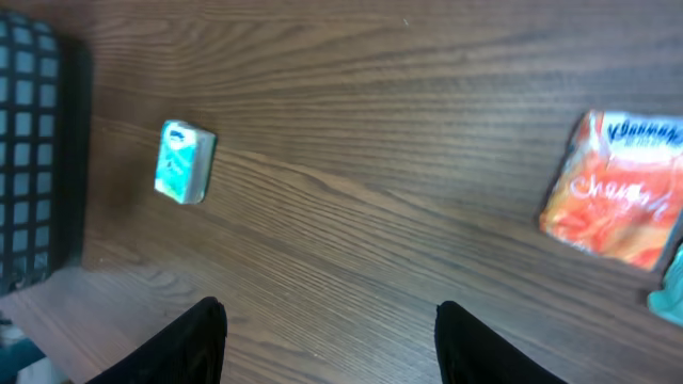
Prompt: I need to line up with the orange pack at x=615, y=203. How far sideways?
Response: 143 millimeters right.

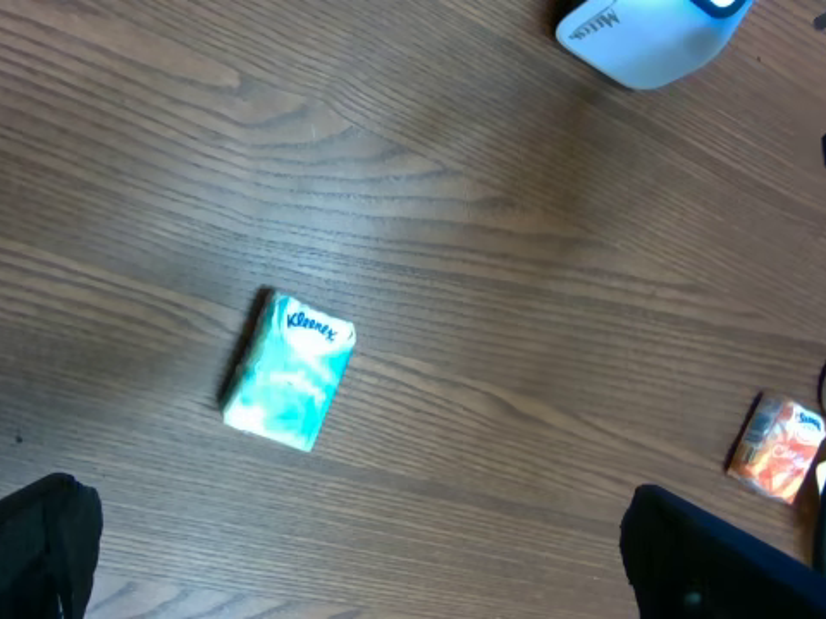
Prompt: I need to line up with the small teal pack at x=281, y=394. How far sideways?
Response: 38 millimeters left.

